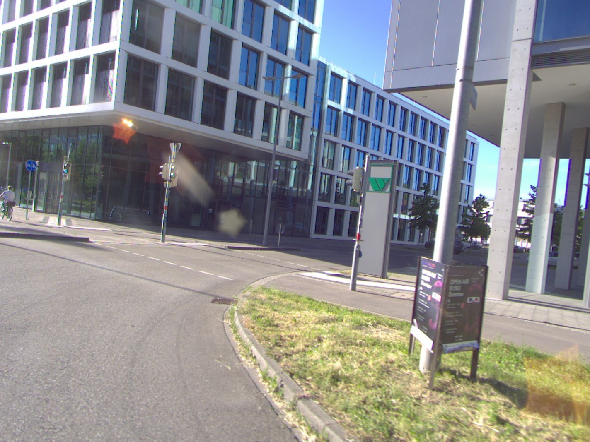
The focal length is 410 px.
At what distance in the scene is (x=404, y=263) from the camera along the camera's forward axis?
25360mm

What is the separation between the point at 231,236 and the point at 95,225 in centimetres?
1048

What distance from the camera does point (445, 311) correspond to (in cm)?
403

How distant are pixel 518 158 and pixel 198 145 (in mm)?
24526

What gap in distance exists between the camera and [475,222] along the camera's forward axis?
179 ft

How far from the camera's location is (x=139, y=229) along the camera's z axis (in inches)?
1042

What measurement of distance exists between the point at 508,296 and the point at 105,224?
22914 millimetres

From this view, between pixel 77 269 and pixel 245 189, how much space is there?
28.2 meters

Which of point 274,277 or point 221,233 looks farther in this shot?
point 221,233

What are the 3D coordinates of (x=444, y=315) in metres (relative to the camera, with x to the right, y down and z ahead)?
(1.43, 0.87, 3.95)

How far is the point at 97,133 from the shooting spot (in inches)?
1100

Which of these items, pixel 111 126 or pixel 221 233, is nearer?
pixel 111 126

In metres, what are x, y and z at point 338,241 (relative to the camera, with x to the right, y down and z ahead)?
(4.52, 2.11, 43.12)

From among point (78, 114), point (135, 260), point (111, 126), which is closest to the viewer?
point (135, 260)

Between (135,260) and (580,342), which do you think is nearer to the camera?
(580,342)

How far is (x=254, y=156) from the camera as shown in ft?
113

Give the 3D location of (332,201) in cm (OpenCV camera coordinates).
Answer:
(408, -203, 4458)

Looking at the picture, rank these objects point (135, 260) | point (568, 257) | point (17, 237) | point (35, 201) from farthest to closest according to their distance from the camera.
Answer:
point (35, 201) → point (568, 257) → point (17, 237) → point (135, 260)

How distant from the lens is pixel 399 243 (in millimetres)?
54714

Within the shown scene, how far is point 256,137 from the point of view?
30910 mm

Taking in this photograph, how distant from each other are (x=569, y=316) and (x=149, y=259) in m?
11.4

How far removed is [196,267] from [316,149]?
3276 cm

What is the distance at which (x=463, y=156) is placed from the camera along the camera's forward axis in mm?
4353
